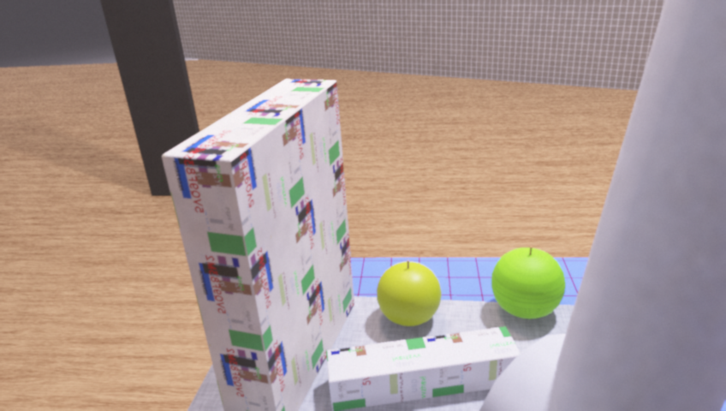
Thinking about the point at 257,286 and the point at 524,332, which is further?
the point at 524,332

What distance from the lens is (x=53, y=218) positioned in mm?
2283

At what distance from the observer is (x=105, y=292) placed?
178.5 centimetres

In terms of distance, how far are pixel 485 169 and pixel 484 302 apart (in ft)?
6.227

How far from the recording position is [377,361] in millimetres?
511

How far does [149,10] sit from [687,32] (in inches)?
85.05

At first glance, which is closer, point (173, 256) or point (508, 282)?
point (508, 282)

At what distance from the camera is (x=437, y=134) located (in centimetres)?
289.7

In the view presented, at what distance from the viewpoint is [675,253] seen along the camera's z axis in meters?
0.219

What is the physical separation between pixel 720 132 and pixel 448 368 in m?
0.353

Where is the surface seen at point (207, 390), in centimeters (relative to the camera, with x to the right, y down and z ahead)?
(-15.4, 18.3, 54.2)

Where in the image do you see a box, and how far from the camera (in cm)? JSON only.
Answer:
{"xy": [418, 367], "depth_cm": 50.1}

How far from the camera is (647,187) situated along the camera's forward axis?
0.225m

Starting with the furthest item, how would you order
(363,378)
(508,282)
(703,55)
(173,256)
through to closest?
(173,256) → (508,282) → (363,378) → (703,55)

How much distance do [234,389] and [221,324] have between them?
70mm

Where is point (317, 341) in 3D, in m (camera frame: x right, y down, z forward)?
(-0.045, 0.134, 0.543)

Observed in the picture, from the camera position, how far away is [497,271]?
597mm

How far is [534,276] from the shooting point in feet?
1.872
